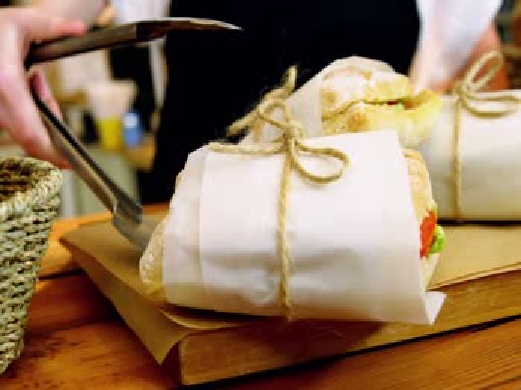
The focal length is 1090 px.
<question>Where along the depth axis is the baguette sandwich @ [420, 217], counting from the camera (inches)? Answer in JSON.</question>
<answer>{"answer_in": 23.8}</answer>
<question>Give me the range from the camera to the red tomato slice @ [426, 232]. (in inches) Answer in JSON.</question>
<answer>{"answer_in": 24.4}</answer>
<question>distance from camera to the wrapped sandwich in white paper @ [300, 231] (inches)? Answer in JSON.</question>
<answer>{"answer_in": 22.4}</answer>
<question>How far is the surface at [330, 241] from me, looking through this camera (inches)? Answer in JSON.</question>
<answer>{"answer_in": 22.2}</answer>
